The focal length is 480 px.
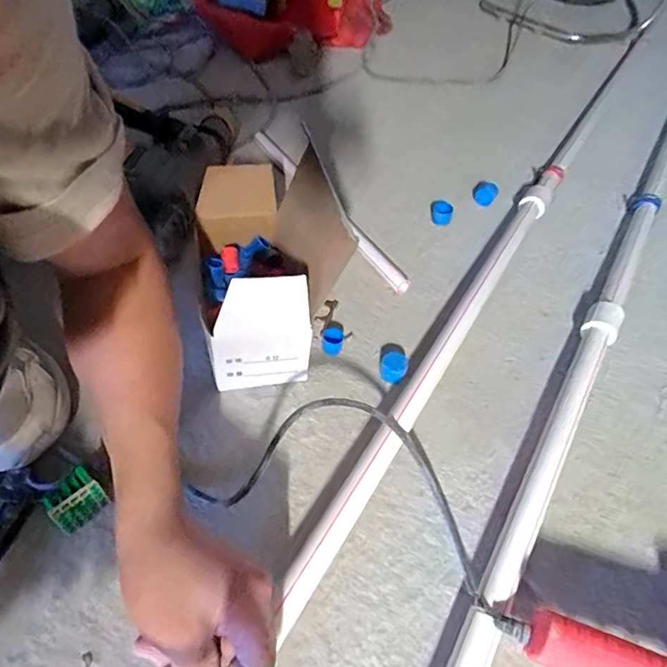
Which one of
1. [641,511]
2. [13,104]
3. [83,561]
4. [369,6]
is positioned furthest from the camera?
[369,6]

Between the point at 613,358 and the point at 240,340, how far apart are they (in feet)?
1.37

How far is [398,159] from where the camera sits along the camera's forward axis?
1.20 metres

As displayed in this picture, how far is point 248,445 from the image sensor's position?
18.12 inches

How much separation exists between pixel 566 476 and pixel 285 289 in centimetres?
31.0

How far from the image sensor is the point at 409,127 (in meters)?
1.13

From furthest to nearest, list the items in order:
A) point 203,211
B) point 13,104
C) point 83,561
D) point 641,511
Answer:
point 203,211, point 641,511, point 83,561, point 13,104

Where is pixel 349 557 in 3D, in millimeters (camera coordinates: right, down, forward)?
(13, 187, 393)

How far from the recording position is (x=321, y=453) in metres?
0.46

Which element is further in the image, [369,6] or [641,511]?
[369,6]

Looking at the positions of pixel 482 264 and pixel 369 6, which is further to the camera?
pixel 369 6

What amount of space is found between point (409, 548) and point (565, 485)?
0.16 meters

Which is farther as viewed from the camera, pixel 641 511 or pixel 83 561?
pixel 641 511

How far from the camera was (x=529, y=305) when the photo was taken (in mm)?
613

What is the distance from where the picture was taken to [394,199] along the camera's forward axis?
1.29 metres

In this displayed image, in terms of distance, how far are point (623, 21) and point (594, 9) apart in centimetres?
8.8

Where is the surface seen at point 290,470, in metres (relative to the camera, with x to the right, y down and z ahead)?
(-0.040, 0.127, 0.439)

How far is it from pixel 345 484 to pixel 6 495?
29.4 centimetres

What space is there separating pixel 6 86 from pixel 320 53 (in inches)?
37.80

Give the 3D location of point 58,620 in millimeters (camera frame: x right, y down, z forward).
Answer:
(-210, 220, 349)

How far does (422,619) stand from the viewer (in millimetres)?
364

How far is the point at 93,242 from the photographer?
0.35 meters

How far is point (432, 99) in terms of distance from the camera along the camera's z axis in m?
1.07
